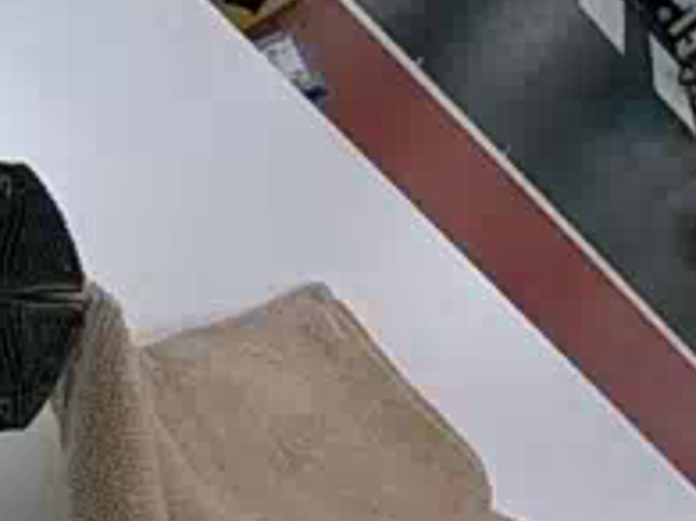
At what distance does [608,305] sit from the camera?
304.0 cm

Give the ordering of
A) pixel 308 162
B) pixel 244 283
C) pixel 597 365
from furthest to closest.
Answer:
pixel 597 365
pixel 308 162
pixel 244 283

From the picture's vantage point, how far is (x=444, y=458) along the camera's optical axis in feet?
1.445

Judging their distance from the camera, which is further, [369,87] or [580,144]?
[580,144]

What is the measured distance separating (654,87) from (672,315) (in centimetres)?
348.8

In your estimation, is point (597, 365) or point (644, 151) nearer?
point (597, 365)

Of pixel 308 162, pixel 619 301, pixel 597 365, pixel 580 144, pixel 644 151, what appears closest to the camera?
pixel 308 162

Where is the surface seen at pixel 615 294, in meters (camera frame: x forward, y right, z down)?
(3.163, 1.093, 0.142)

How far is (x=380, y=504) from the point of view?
39.2 cm

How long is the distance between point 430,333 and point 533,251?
2431mm

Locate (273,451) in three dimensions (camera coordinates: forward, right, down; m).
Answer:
(0.368, -0.036, 0.092)

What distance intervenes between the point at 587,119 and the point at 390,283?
4228mm

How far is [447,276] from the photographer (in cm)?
57.9

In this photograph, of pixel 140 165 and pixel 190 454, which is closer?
pixel 190 454

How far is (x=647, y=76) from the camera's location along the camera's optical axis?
6.410m

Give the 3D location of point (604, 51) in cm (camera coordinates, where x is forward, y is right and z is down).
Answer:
(583.0, 191.0, -154.7)

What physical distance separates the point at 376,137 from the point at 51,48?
84.73 inches

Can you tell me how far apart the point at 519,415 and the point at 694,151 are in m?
5.983

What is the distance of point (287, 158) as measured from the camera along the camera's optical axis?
528mm

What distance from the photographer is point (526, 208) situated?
3.059 meters

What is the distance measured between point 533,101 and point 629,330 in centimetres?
141.5

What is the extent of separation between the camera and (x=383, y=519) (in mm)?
388

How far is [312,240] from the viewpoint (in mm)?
495
